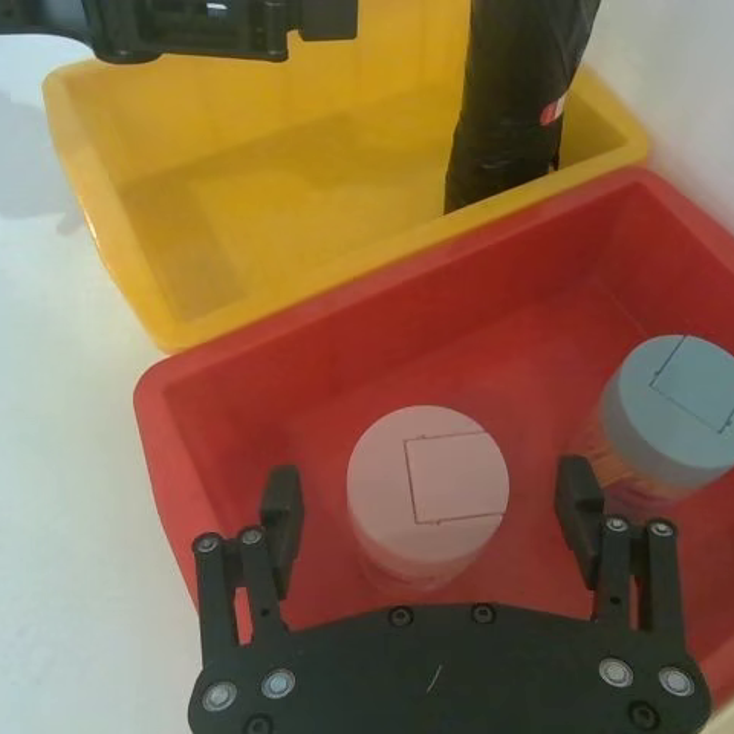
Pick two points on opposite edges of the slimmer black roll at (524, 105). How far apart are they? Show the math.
Actual span: about 4.2 cm
Edges: (463, 97), (561, 111)
Span in the image = sqrt((561 - 463)^2 + (111 - 97)^2) = 99 px
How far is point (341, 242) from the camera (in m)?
0.33
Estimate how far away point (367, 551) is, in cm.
19.1
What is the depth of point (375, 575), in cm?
21.4
